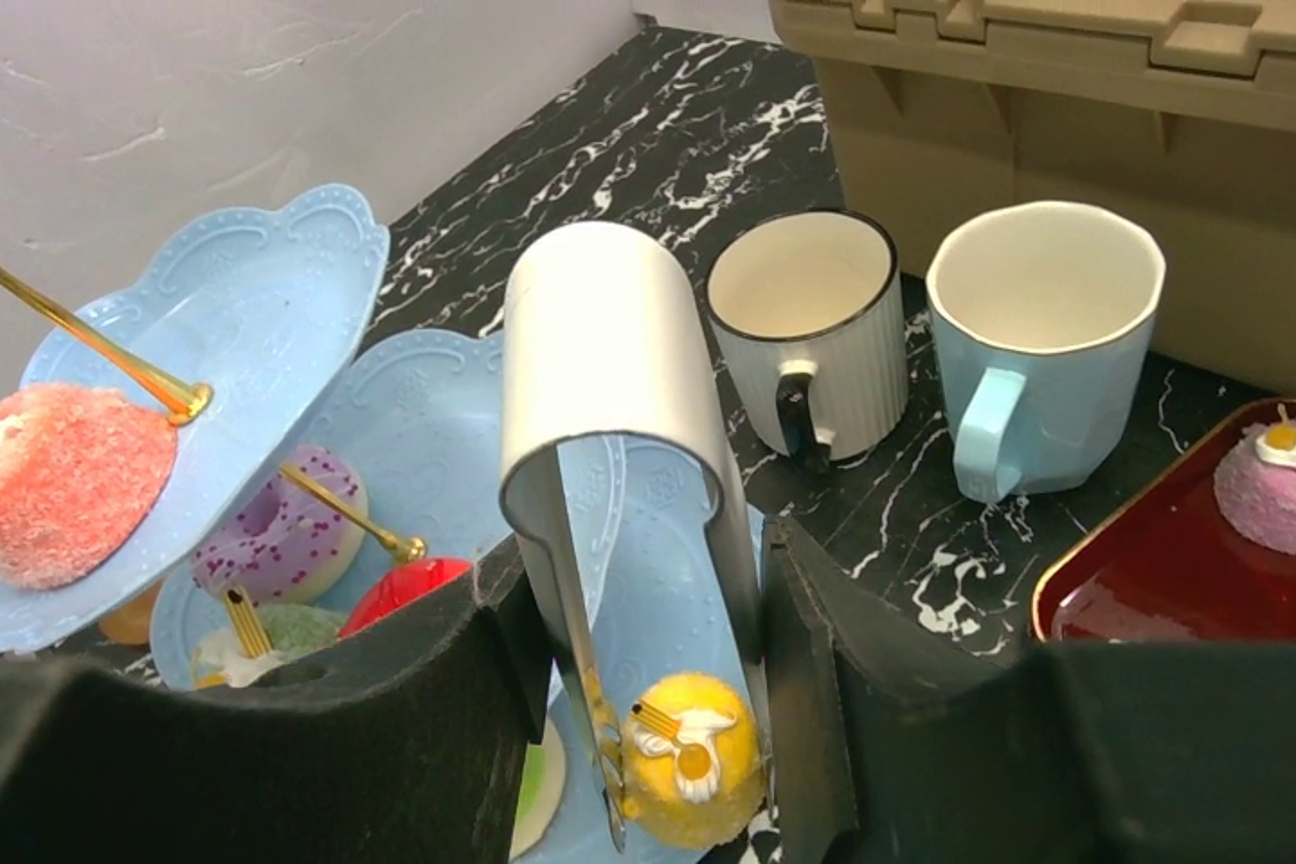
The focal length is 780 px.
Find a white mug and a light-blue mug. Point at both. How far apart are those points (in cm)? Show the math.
White mug: at (803, 287), depth ≈ 35.1 cm
Light-blue mug: at (1046, 270), depth ≈ 30.3 cm
Offset across the image ≈ 8.9 cm
Depth offset = 35.1 - 30.3 = 4.8 cm
Distance = √(offset across the image² + depth offset²) = √(8.9² + 4.8²) = 10.1 cm
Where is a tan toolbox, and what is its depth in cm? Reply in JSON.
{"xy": [1248, 121], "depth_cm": 24.5}
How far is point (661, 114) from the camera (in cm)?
67.0
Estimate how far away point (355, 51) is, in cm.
65.4
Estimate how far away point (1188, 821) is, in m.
0.03
